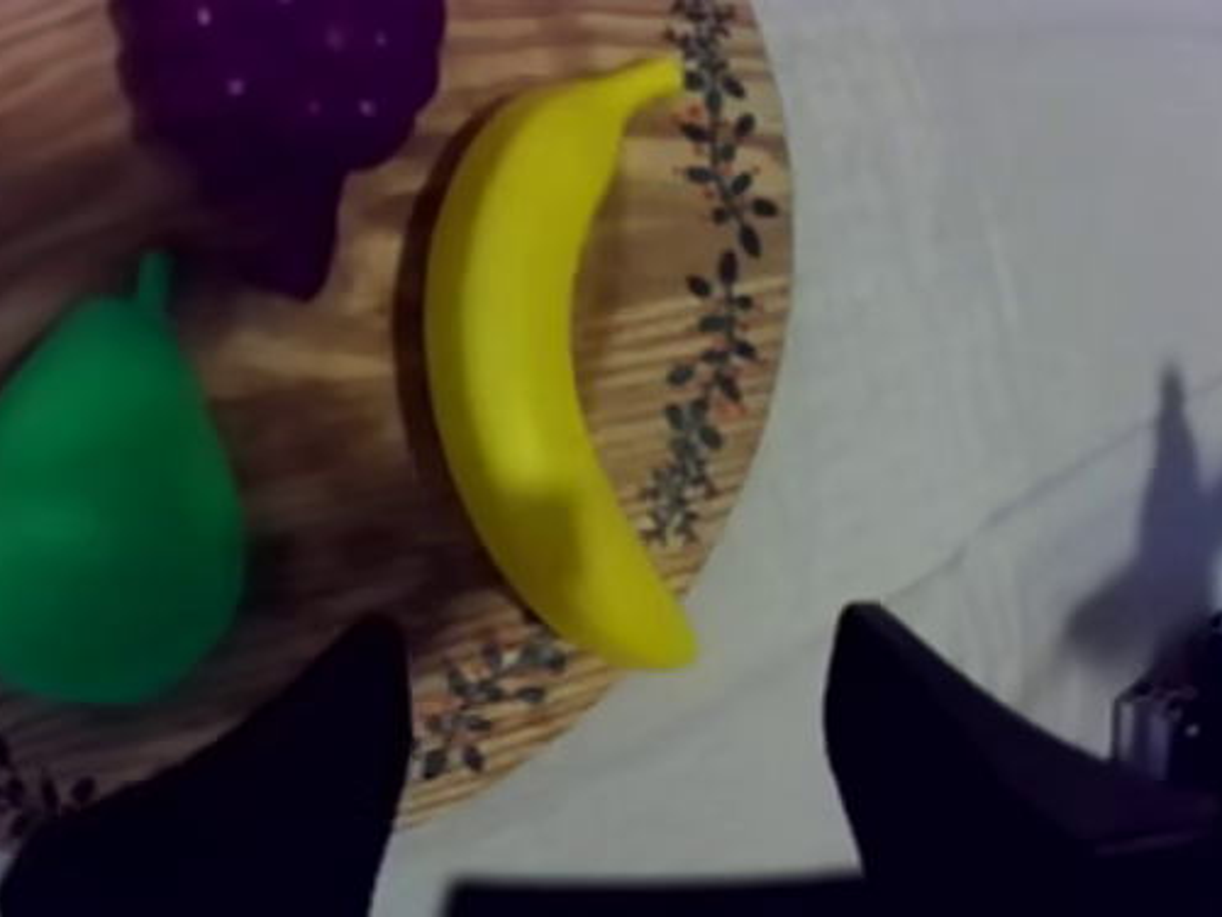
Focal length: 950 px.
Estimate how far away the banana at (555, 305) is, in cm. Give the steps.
Physical size ≈ 13.7 cm
Opposite edges: (551, 86), (562, 632)
Apparent size = √((562 − 551)² + (632 − 86)²) = 546 px
Distance from the camera = focal length × physical size / apparent size = 950 × 13.7 / 546 = 23.8 cm
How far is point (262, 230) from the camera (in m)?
0.194
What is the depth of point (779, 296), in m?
0.262
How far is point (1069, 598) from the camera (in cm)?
35.6
